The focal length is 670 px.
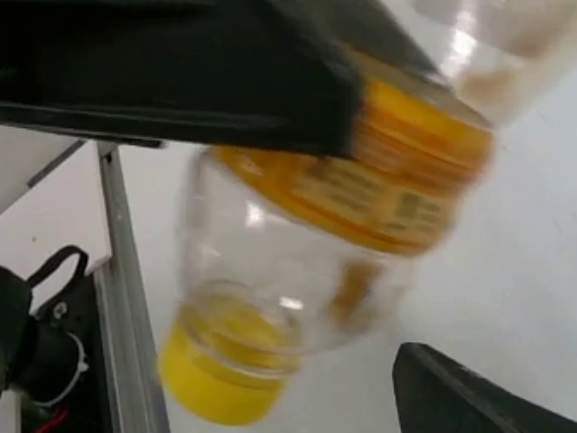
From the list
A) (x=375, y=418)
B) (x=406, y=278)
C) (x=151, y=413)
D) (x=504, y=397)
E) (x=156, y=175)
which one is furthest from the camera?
(x=156, y=175)

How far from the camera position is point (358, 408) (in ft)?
1.328

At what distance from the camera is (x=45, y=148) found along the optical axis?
746mm

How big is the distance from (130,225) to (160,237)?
0.050m

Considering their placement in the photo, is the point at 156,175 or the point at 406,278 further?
the point at 156,175

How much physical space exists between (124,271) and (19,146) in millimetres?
235

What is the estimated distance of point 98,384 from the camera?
534 millimetres

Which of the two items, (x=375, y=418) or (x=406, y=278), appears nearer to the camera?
(x=375, y=418)

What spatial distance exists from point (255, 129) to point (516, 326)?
0.298 metres

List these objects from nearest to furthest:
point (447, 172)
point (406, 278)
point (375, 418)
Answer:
point (447, 172)
point (375, 418)
point (406, 278)

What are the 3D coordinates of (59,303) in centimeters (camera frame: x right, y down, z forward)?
(-22.0, 8.3, 62.1)

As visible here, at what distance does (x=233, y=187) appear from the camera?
0.482ft

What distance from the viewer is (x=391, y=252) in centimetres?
14.2

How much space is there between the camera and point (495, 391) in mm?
114

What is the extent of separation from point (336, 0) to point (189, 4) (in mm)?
32

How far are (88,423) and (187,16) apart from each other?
1.500ft

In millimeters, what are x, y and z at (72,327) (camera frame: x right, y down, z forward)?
(-196, 101, 590)

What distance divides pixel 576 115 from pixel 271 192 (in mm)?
357

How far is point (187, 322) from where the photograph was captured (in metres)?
0.165

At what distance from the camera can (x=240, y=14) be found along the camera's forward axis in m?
0.128

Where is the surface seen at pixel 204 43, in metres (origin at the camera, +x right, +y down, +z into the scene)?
(-0.016, -0.033, 0.131)

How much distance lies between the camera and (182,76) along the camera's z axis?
0.134 metres

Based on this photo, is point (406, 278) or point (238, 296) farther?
point (406, 278)
